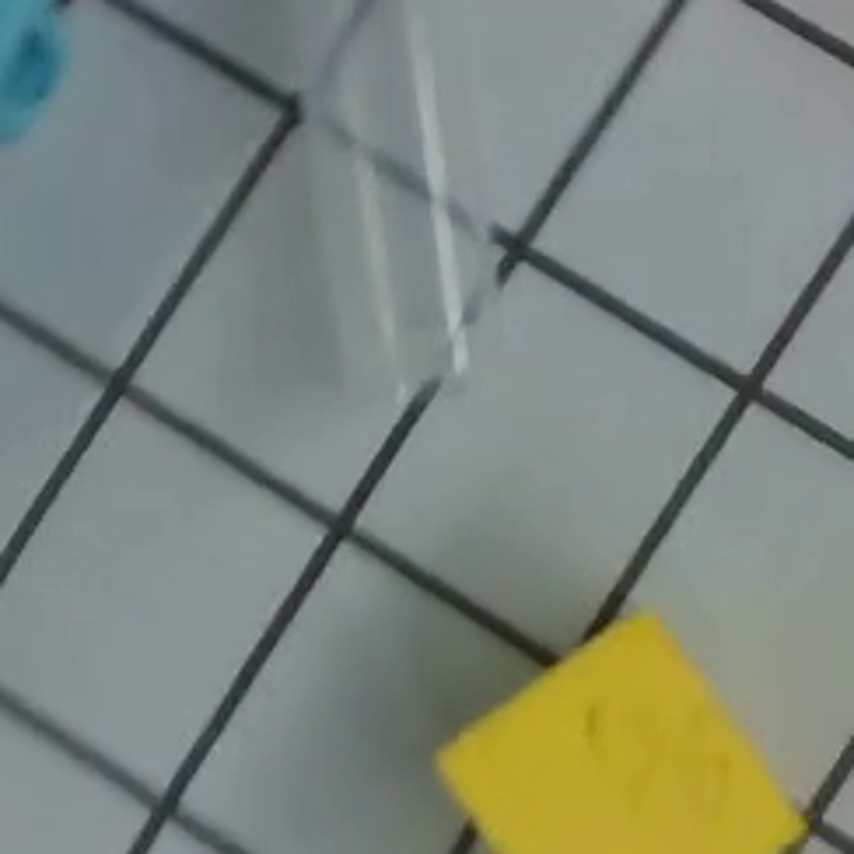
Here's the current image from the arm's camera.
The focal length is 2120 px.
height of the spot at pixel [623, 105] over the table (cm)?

0.0

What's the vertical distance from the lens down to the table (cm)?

32.1

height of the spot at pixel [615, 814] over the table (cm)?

3.6

